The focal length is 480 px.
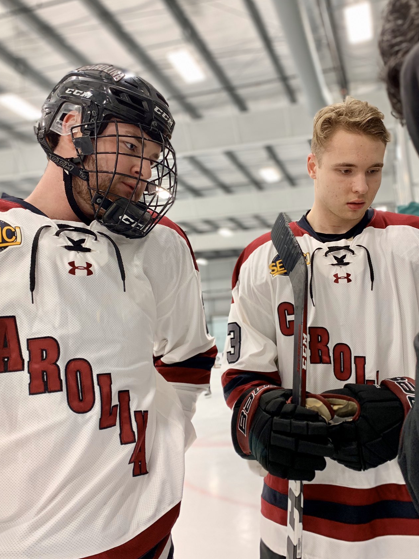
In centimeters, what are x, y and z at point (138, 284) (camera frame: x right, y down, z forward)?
(-17, 1, 118)

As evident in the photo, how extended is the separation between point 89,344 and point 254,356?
0.49m

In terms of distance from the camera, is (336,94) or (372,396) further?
(336,94)

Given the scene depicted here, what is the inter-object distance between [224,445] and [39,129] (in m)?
3.93

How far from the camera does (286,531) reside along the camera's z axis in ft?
3.98

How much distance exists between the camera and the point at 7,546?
2.93 feet

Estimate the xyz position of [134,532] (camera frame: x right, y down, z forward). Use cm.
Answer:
(-15, 52, 101)

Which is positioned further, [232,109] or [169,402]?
[232,109]

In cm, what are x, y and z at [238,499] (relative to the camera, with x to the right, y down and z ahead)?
(19, 144, 322)

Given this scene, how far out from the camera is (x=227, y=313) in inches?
782

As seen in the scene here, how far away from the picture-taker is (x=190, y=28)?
520 cm

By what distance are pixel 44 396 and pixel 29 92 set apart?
6538mm

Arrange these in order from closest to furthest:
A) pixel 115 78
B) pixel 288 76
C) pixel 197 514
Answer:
pixel 115 78 → pixel 197 514 → pixel 288 76

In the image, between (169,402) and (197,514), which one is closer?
(169,402)

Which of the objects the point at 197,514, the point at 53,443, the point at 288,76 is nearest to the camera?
the point at 53,443

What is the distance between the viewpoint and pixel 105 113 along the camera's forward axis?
1.12 metres

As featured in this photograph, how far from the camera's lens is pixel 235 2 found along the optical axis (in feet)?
15.8

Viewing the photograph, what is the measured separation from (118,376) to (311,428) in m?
0.43

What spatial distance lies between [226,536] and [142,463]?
6.29 feet

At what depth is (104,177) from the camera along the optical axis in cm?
114

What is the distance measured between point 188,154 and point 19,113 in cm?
248

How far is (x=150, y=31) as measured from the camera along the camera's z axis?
205 inches

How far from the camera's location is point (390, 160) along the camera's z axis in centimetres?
963
